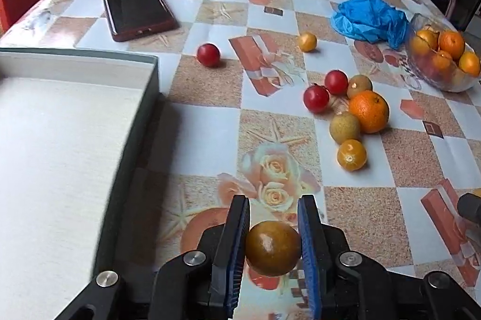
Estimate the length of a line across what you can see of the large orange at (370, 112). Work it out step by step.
Real size ≈ 3.9 cm
Endpoints: (358, 92), (382, 130)
Size in pixels = √((382 − 358)² + (130 − 92)²) = 45 px
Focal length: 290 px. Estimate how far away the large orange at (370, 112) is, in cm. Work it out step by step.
Distance = focal length × real size / size in pixels = 290 × 3.9 / 45 = 25.1 cm
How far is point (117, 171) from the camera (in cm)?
14.3
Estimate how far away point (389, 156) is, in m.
0.241
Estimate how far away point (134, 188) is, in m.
0.176
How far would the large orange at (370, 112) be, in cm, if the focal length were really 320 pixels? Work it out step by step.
Distance = focal length × real size / size in pixels = 320 × 3.9 / 45 = 27.7 cm
